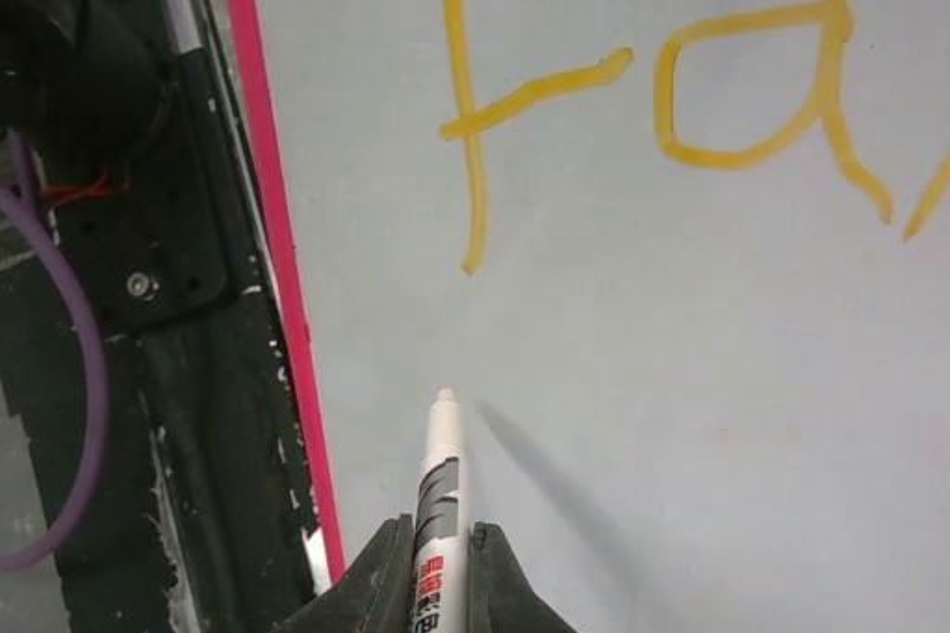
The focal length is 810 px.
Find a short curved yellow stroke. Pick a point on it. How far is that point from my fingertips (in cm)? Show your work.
Where the fingertips would meet: pixel (443, 541), depth ≈ 14.9 cm
Short curved yellow stroke: pixel (828, 108), depth ≈ 14.3 cm
Forward = object depth − fingertip depth = 14.3 − 14.9 = -0.6 cm
Right of the fingertips ≈ 6.9 cm
Down from the fingertips ≈ -7.8 cm
Total distance = √(forward² + right² + down²) = √((-0.6)² + 6.9² + (-7.8)²) = 10.4 cm
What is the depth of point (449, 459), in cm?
15.8
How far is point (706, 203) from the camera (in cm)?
15.7
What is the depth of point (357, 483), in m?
0.227
